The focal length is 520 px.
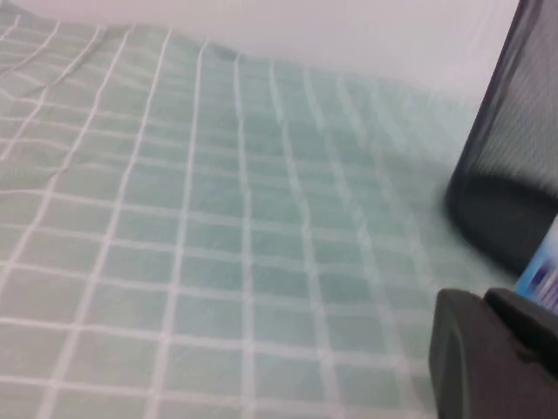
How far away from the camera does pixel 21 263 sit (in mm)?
316

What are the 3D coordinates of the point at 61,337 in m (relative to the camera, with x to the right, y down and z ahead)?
(-0.112, 0.063, 0.279)

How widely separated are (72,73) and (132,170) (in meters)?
0.20

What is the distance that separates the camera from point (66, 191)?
0.38 meters

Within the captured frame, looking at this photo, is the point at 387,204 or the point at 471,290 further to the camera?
the point at 387,204

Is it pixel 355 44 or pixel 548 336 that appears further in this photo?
pixel 355 44

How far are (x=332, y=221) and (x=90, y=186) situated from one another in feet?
0.62

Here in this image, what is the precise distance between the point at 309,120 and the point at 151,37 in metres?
0.25

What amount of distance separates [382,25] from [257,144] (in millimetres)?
322

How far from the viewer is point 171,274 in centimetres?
33.6

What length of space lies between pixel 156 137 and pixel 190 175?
6.9cm

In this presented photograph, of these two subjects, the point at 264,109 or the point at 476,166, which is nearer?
the point at 476,166

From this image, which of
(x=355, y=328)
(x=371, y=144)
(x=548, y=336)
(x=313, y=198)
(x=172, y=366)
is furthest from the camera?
(x=371, y=144)

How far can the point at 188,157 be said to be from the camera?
1.529 ft

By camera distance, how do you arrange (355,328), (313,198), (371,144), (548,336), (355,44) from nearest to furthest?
(548,336)
(355,328)
(313,198)
(371,144)
(355,44)

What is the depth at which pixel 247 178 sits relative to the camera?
458 millimetres

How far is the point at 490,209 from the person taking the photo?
43.9 centimetres

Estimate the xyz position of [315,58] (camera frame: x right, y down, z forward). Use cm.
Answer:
(5.5, -22.3, 74.2)

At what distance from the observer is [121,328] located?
0.29m

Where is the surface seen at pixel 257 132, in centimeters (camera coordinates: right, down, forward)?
(-1.9, -8.7, 54.1)

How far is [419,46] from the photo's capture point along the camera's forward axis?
0.74m

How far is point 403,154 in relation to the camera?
0.58 m

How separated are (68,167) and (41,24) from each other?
35.7 centimetres
